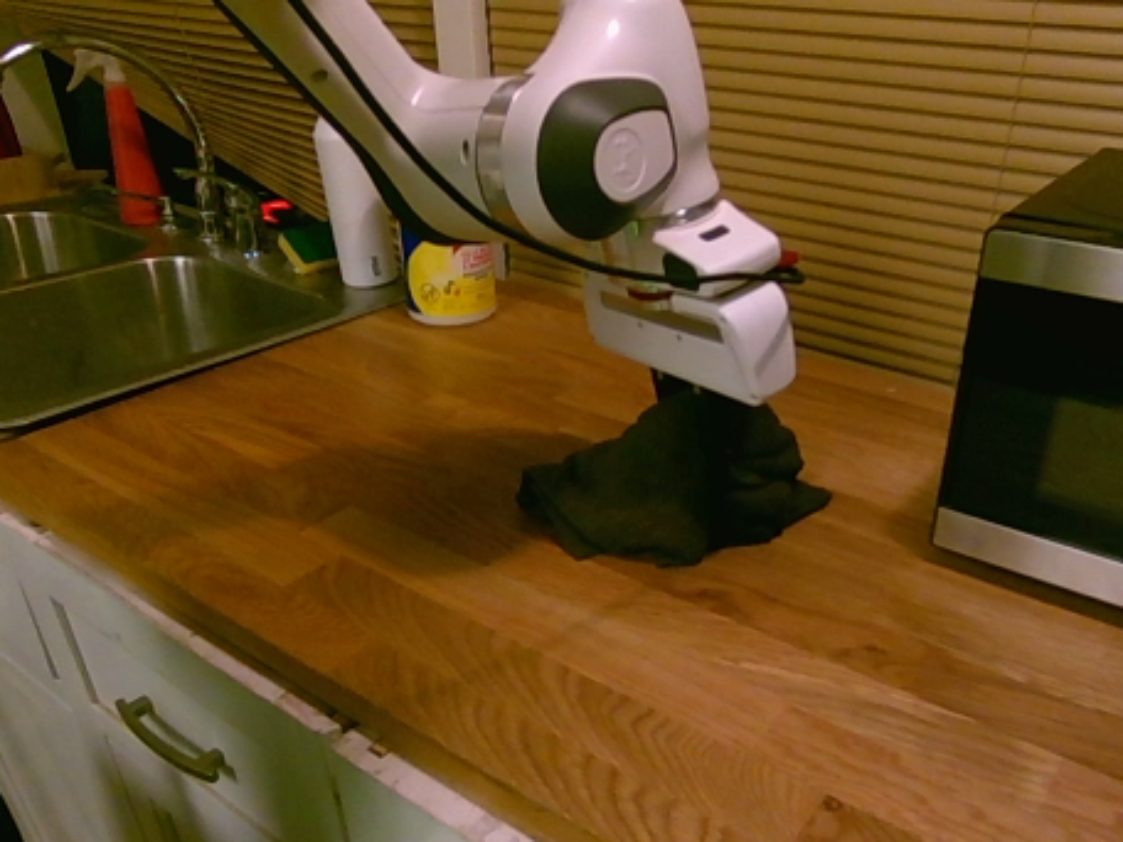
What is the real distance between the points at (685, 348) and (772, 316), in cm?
7.7
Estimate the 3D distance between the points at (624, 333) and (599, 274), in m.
0.046
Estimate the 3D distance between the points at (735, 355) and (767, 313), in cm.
3.4
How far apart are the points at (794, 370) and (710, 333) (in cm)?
6.0
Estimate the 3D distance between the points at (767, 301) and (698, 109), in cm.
12.3
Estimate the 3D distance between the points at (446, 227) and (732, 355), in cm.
19.4
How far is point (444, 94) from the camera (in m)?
0.566
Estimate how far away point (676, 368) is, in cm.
69.0
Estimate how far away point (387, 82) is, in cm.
55.4
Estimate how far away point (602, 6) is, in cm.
54.9
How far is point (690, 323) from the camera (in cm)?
65.4
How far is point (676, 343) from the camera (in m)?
0.675
